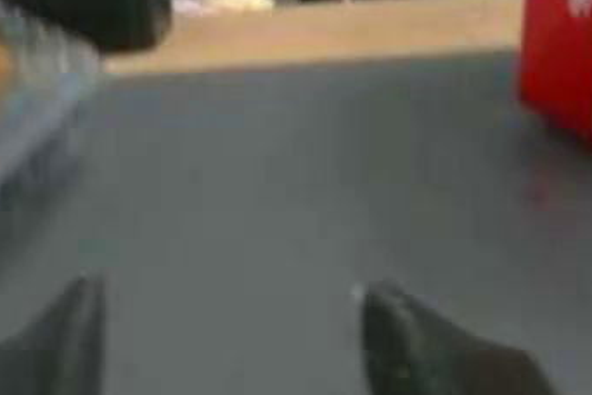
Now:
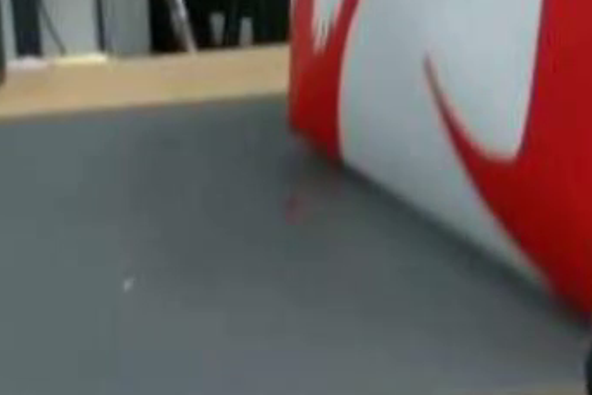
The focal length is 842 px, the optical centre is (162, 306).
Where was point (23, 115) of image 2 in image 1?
[201, 69]
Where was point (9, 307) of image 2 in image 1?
[221, 316]
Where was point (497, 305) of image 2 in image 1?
out of view
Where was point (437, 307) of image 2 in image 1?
out of view
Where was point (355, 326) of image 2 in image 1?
out of view
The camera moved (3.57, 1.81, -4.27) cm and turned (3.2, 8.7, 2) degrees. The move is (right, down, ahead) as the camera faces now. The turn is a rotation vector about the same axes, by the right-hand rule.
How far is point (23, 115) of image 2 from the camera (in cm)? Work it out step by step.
In image 1: (201, 69)
Lens distortion: small, but non-square pixels can throw off triangulation
Depth ~ 61.7 cm
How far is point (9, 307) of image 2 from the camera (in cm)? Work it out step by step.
In image 1: (221, 316)
Lens distortion: small
With the camera's turn undone = (221, 316) rotated by (-3.2, -8.7, -2) degrees = (94, 363)
Shift in x = 94 - 9 = 85 px
Pixels from centre = 94 - 162 = -68 px
Depth = (focal length * move right - pixels from centre * move ahead) / shift = (842 * 3.57 - (-68) * (-4.27)) / 85 = (3005.94 - 290.36) / 85 = 2715.58 / 85 = 31.9 cm
